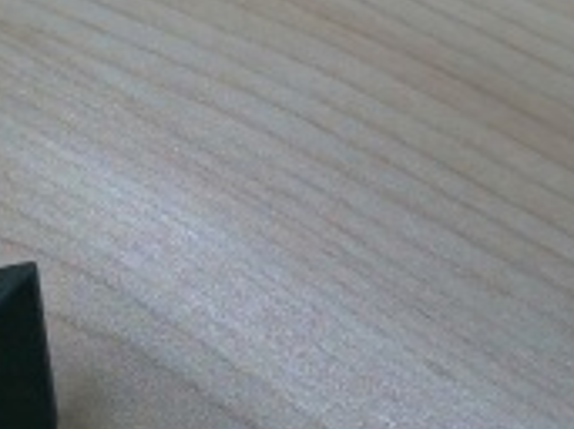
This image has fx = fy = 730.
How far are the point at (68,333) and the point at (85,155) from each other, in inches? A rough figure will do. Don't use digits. one inch
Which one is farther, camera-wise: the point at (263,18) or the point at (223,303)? the point at (263,18)
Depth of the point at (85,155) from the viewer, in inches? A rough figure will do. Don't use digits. five inches
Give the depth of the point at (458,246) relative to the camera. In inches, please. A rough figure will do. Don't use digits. four inches
